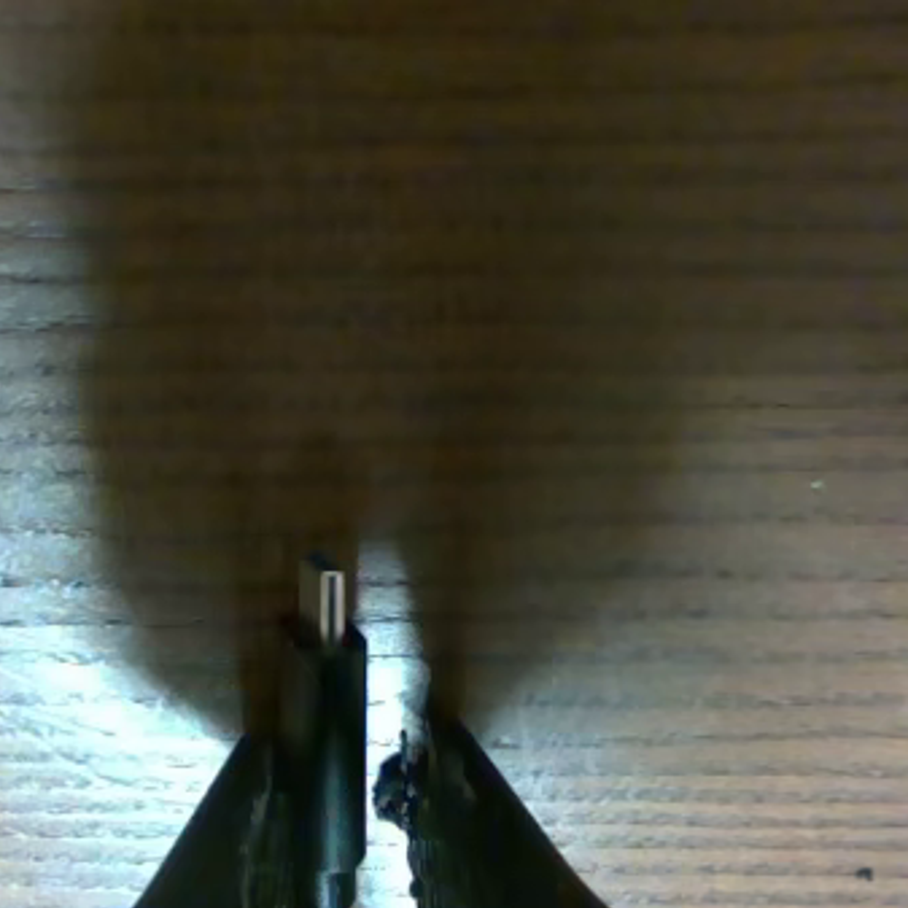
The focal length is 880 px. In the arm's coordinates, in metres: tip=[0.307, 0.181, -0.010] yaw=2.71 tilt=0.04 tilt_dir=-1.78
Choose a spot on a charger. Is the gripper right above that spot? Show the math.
Charger: at (324, 647)
Going straight down, the gripper lands at: (326, 801)
Gap right in the picture ≈ 0.000 m
Gap up in the picture ≈ 0.020 m
Picture right, in the arm's axes = (cos(yaw), sin(yaw)) = (cos(2.71), sin(2.71)) = (-0.908, 0.418)
Picture up, in the arm's axes = (-sin(yaw), cos(yaw)) = (-0.418, -0.908)
Move = gap right × picture right + gap up × picture up = 0.000 × (-0.908, 0.418) + 0.020 × (-0.418, -0.908) = (-0.008, -0.018) m
Goal = tip + move = (0.307, 0.181) + (-0.008, -0.018) = (0.299, 0.163) m
Distance to move = √((-0.008)² + (-0.018)²) = 0.01970 m
Lined up (within 0.02 m)? 0.01970 < 0.02, so yes
